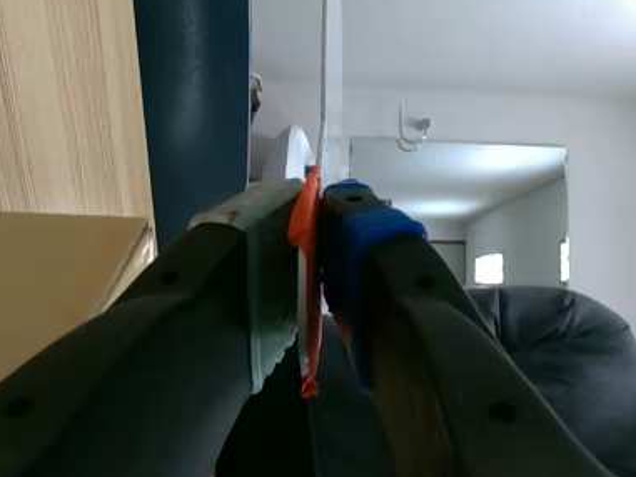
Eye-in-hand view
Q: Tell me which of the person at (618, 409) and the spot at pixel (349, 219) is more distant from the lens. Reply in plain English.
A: The farther one is the person at (618, 409).
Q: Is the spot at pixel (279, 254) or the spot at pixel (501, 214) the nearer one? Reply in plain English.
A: Going with the spot at pixel (279, 254).
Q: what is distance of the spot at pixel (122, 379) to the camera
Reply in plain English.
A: That's 7.1 centimeters.
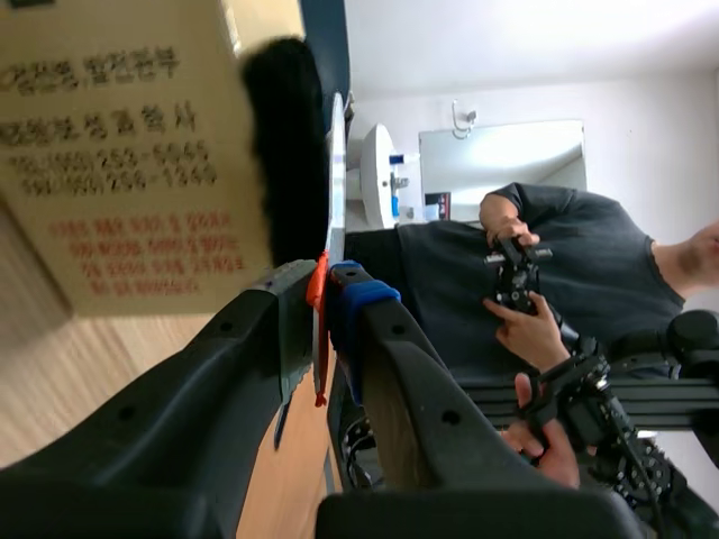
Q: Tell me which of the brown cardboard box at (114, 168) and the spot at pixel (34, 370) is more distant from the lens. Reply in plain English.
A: The farther one is the spot at pixel (34, 370).
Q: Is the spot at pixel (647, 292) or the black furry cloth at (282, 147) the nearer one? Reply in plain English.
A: Going with the black furry cloth at (282, 147).
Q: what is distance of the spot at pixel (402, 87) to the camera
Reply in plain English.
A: That's 243.9 centimeters.
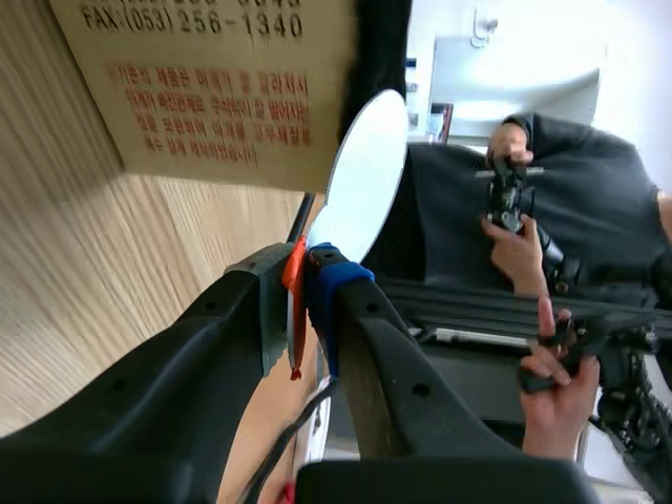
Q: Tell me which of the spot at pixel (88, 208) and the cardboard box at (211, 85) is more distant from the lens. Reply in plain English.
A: The farther one is the spot at pixel (88, 208).
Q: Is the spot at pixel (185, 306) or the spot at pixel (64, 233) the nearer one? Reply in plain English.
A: Going with the spot at pixel (64, 233).
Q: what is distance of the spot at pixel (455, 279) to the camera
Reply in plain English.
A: That's 79.2 centimeters.
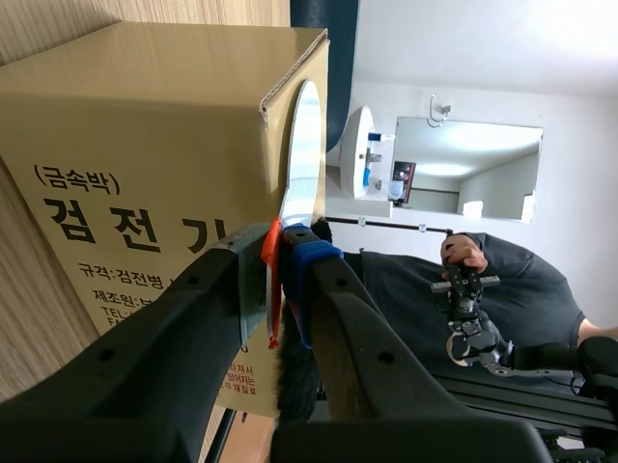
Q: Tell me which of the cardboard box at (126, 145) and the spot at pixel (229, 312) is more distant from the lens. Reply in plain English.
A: The farther one is the cardboard box at (126, 145).
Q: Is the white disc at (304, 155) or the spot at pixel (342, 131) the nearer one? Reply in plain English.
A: Going with the white disc at (304, 155).
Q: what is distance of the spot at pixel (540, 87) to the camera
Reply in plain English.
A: That's 221.6 centimeters.
